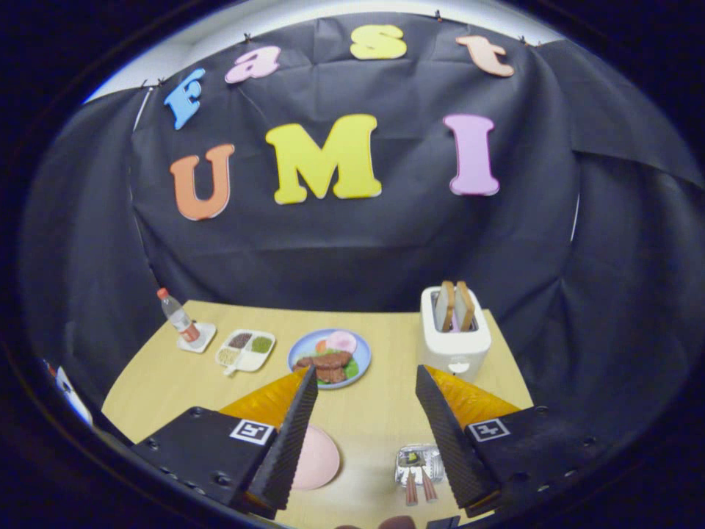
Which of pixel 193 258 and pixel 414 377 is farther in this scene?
pixel 193 258

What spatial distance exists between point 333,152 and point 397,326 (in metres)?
0.60

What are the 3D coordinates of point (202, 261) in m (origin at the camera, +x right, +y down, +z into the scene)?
(-0.609, -0.015, 0.817)

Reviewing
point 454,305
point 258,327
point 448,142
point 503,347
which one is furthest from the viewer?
point 258,327

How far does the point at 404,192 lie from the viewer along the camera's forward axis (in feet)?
2.12

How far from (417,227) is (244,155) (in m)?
0.62

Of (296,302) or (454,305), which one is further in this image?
(296,302)

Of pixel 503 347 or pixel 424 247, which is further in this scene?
pixel 424 247

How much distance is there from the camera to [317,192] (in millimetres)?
680

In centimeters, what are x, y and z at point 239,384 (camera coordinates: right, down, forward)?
(-28.0, 32.8, 45.1)

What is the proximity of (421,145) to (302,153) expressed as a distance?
0.35m

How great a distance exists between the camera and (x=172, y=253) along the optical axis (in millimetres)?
812

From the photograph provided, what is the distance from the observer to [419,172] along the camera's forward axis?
61.5cm

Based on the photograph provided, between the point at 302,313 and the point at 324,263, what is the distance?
19.8cm

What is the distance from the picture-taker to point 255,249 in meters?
0.78

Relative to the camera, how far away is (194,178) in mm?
676

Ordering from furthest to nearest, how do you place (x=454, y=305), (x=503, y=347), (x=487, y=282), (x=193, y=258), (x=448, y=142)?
1. (x=193, y=258)
2. (x=487, y=282)
3. (x=448, y=142)
4. (x=503, y=347)
5. (x=454, y=305)

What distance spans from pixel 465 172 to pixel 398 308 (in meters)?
0.57

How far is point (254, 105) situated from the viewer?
1.791 ft

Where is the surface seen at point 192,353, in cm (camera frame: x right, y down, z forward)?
(-48.6, 29.9, 53.4)

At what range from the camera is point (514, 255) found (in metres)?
0.66

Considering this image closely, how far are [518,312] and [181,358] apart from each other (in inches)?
47.30

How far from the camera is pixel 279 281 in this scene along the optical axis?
2.680ft
